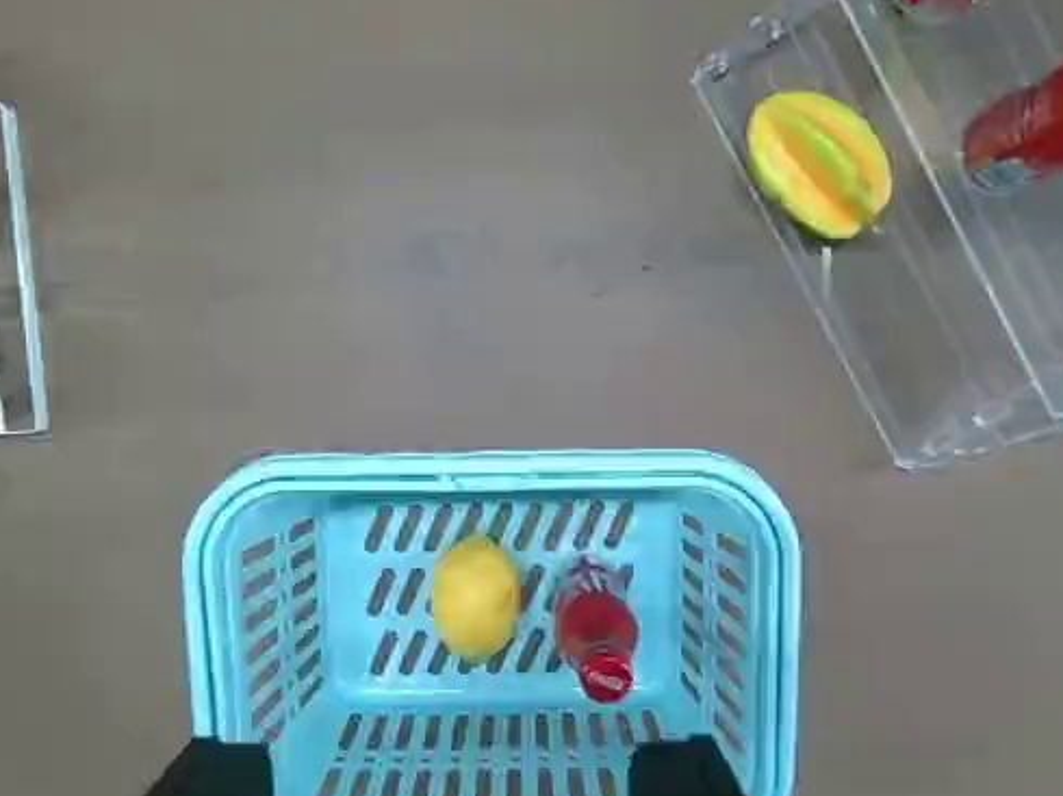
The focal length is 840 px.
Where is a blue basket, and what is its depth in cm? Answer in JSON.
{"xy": [484, 469], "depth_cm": 43.2}
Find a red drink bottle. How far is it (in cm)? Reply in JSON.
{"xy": [595, 627], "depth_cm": 47.3}
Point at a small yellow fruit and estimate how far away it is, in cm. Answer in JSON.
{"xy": [476, 595], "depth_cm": 56.3}
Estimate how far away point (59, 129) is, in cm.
58.0
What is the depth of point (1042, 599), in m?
0.614
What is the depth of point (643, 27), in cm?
56.3
